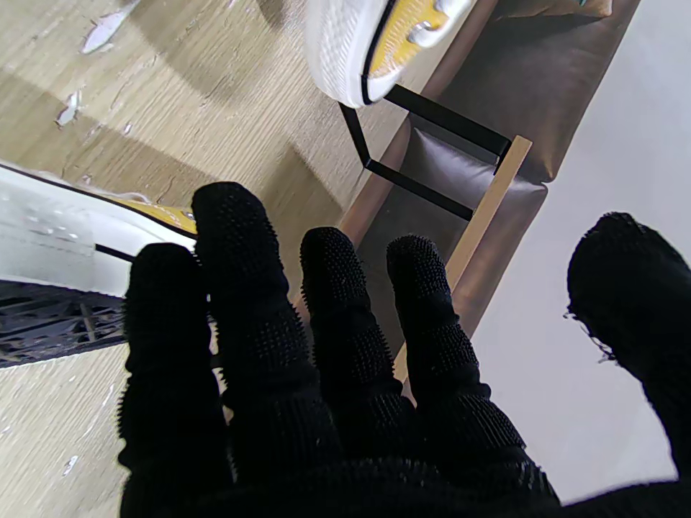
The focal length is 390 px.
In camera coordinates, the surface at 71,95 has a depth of 155 mm.
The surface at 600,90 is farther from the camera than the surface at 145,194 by 283 mm.
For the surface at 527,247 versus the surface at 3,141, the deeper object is the surface at 527,247.
